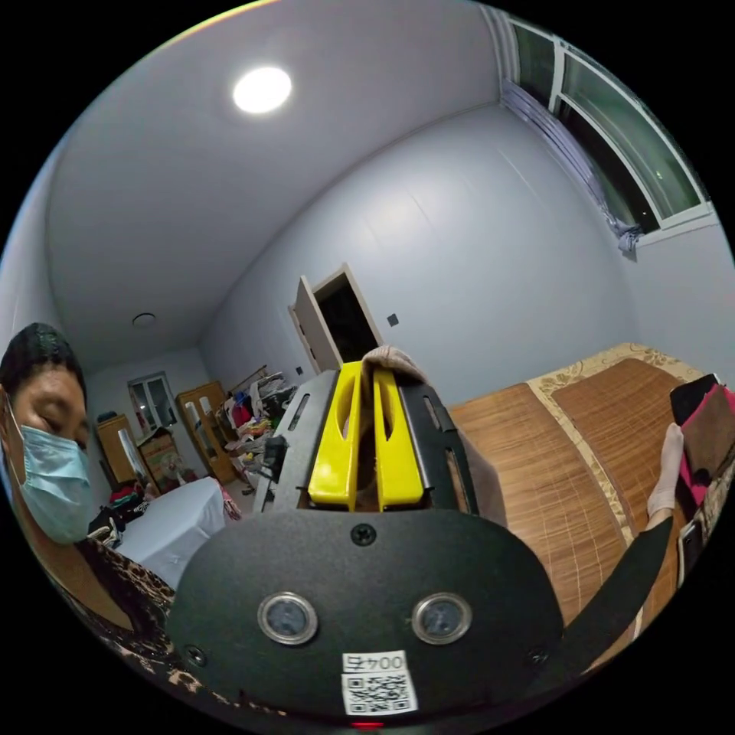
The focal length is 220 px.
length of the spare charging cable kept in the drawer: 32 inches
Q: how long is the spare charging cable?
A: 32 inches
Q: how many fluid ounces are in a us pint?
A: 16 fluid ounces
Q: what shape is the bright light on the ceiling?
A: it's round.
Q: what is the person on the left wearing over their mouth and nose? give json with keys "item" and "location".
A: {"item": "light blue face mask", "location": "over the person's mouth and nose"}
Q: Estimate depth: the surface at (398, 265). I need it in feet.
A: 6.8
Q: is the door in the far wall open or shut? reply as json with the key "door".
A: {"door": "open"}
